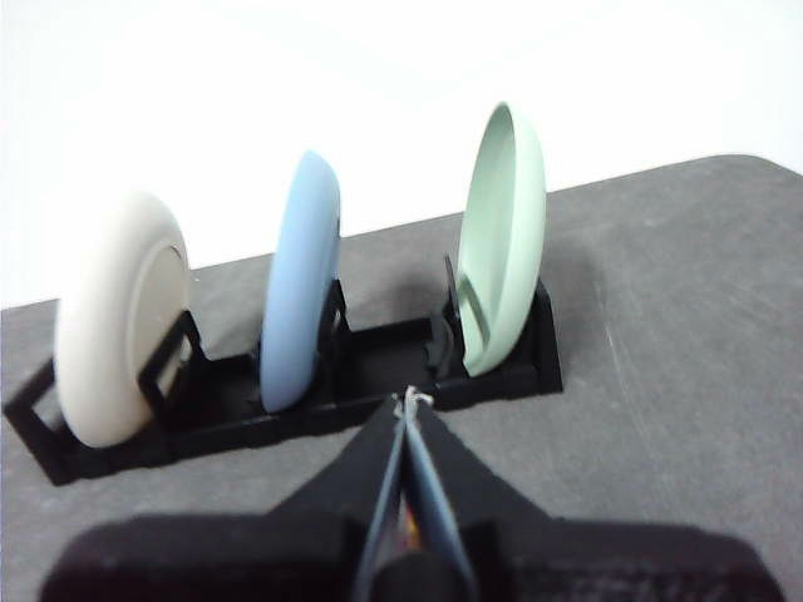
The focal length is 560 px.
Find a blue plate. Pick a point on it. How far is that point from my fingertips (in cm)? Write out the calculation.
Where the fingertips would meet: at (410, 408), depth ≈ 13.4 cm
Blue plate: at (301, 281), depth ≈ 35.3 cm
Forward = object depth − fingertip depth = 35.3 − 13.4 = 21.9 cm
Right of the fingertips ≈ -6.8 cm
Down from the fingertips ≈ -3.7 cm
Distance = √(forward² + right² + down²) = √(21.9² + (-6.8)² + (-3.7)²) = 23.2 cm
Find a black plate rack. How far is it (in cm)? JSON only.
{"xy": [377, 369], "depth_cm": 48.3}
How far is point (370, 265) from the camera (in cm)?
68.5
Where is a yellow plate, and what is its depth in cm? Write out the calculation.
Pixel: (117, 320)
Edges: (77, 438), (159, 200)
Apparent size = √((159 − 77)² + (438 − 200)²) = 252 px
True size ≈ 17.8 cm
Distance = focal length × true size ÷ apparent size = 560 × 17.8 ÷ 252 = 39.6 cm
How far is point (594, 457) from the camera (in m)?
0.353
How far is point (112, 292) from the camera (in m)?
0.367
